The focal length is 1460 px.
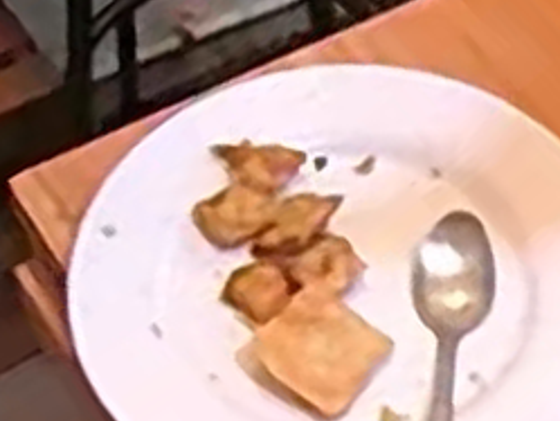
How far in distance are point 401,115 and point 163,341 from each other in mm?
176

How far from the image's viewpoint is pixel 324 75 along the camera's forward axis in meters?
0.752

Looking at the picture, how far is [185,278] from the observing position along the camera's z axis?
27.35 inches

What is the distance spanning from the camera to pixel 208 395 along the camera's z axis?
661mm

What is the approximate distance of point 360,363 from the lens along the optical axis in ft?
2.164

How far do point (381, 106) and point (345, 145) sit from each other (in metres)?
0.028

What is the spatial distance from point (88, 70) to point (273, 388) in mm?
1215

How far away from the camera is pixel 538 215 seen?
2.314 feet

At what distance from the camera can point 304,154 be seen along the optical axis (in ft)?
2.416

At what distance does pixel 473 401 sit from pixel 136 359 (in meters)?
0.152

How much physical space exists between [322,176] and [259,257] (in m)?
0.062

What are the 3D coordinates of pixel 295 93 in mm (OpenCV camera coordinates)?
(8, -59, 747)

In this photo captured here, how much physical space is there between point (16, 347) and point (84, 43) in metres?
0.429

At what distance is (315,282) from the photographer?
2.242 ft

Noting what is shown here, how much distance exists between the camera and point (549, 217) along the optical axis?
0.701 meters

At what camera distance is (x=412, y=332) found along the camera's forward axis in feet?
2.216

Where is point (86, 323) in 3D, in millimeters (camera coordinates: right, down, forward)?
(-86, 51, 677)

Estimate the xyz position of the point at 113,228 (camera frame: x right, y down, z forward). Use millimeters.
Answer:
(-77, 9, 701)
